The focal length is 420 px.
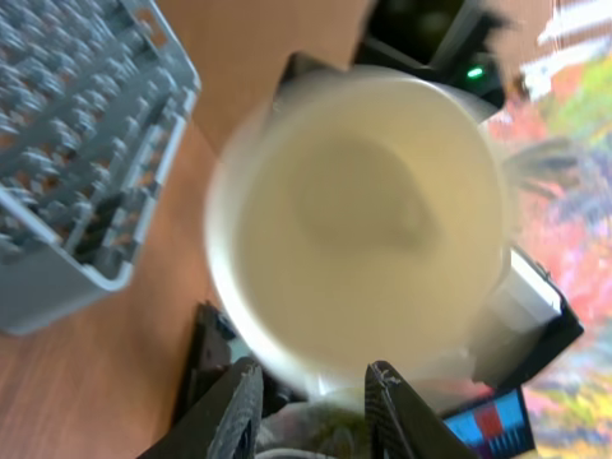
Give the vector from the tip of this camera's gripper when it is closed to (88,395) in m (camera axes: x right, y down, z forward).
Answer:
(-0.209, 0.125, 0.302)

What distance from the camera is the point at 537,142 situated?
96.6cm

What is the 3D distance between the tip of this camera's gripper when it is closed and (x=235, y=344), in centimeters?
58.7

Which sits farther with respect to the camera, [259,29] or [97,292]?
[259,29]

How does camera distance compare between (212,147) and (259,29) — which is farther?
(212,147)

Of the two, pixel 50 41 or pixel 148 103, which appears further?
pixel 148 103

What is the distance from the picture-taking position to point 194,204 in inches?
29.15

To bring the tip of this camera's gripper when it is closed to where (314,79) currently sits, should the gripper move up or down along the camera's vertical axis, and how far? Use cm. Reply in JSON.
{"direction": "up", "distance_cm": 10.1}

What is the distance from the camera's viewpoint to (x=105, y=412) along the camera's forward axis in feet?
1.336

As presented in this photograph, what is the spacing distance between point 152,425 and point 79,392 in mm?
104

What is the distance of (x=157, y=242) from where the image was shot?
0.593m

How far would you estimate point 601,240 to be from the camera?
3.711ft

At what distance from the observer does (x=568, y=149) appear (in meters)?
0.974

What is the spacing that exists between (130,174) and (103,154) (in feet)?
0.147

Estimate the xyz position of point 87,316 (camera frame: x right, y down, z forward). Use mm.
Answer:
(-226, 90, 430)

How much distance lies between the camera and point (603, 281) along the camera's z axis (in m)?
1.223

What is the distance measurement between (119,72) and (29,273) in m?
0.399

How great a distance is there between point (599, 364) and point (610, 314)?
0.907 feet

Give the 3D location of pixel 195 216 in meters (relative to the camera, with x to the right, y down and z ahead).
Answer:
(-0.193, -0.023, 0.730)

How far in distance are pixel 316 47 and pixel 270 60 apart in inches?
3.48

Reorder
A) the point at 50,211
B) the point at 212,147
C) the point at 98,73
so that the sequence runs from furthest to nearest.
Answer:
the point at 212,147
the point at 98,73
the point at 50,211

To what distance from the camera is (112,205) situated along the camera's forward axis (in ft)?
1.483

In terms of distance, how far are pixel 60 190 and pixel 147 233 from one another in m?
0.167

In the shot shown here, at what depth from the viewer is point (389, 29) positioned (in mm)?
196

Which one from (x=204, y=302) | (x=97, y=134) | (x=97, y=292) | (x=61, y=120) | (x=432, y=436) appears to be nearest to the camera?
(x=432, y=436)

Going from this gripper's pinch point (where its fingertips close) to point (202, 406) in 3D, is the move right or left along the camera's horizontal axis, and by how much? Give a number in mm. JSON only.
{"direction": "left", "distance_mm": 18}

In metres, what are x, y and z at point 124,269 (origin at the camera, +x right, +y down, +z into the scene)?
(-0.154, 0.034, 0.355)
